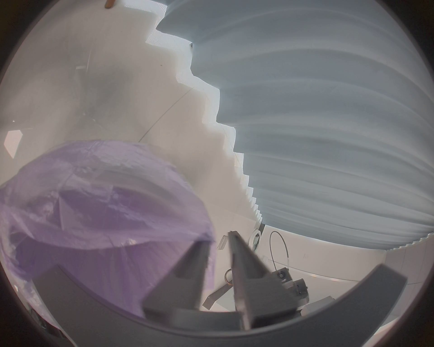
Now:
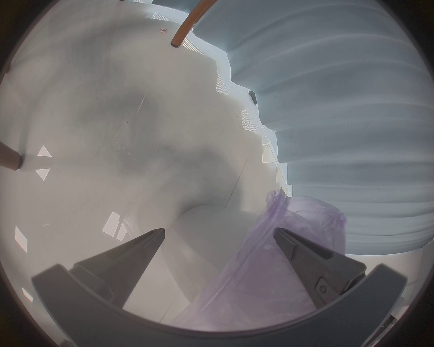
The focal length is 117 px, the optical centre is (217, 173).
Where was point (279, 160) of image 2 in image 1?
[217, 120]
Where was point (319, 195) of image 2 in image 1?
[270, 169]
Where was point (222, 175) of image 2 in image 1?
[123, 122]
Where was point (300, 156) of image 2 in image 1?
[239, 115]
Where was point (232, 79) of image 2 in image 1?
[158, 27]
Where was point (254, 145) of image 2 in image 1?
[183, 97]
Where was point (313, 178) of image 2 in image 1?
[261, 147]
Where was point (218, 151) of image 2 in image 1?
[121, 97]
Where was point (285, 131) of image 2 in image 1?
[228, 87]
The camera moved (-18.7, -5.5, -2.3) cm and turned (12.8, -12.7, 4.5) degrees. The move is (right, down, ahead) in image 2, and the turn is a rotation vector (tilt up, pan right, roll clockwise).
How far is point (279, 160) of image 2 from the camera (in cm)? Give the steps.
Match in image 1: (217, 120)
Lens distortion: too large to triangulate
Estimated depth ≈ 49.0 cm
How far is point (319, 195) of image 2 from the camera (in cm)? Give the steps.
Match in image 1: (270, 169)
Lens distortion: too large to triangulate
Estimated depth ≈ 56.9 cm
